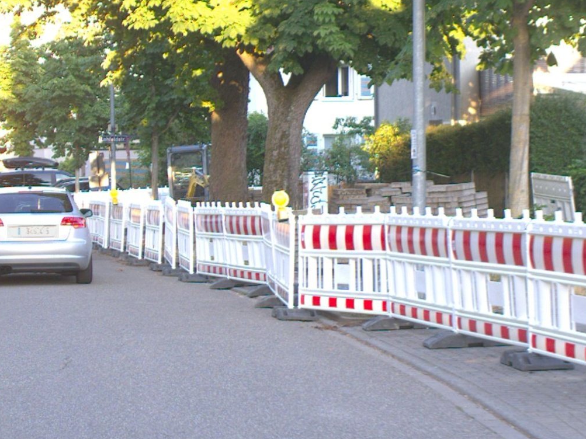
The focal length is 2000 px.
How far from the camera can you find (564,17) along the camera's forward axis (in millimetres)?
20613

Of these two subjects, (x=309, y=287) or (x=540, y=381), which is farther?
(x=309, y=287)

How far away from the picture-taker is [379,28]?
3550 centimetres

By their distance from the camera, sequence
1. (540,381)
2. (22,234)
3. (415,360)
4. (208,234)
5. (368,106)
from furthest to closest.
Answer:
(368,106), (208,234), (22,234), (415,360), (540,381)

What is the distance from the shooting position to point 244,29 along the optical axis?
115ft

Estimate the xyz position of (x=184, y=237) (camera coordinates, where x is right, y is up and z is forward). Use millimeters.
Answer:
(-1811, -302, 33503)

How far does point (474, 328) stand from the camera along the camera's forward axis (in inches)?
671

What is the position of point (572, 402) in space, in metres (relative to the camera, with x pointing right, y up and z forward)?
(1.77, -1.15, 12.79)

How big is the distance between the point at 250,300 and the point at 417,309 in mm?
4975

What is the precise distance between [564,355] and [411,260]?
13.8 feet

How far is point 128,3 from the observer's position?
4135 cm

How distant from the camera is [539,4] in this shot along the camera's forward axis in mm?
21195

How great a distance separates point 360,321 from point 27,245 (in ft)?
28.9

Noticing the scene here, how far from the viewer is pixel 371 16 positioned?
115ft

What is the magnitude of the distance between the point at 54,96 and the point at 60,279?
46.5 metres

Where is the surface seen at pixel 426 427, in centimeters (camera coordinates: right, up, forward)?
(77, -119, 1163)

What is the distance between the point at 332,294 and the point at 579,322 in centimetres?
683

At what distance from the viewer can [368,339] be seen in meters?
17.8

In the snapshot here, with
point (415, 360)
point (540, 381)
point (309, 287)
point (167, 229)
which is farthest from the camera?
point (167, 229)

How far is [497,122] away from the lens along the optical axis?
4078cm

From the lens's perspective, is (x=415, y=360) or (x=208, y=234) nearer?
(x=415, y=360)

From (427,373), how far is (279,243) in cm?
1105

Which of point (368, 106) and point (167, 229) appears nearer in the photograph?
point (167, 229)
